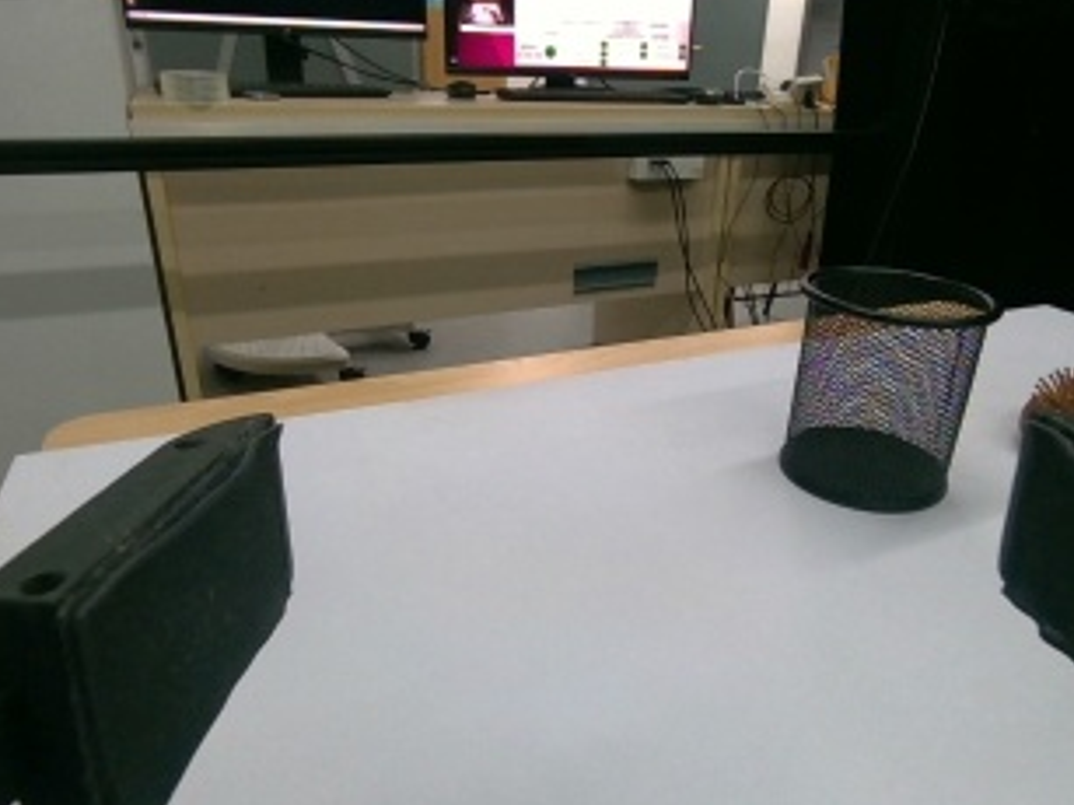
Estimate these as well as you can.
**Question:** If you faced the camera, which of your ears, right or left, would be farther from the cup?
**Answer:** right

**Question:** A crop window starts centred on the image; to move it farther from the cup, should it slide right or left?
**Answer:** left

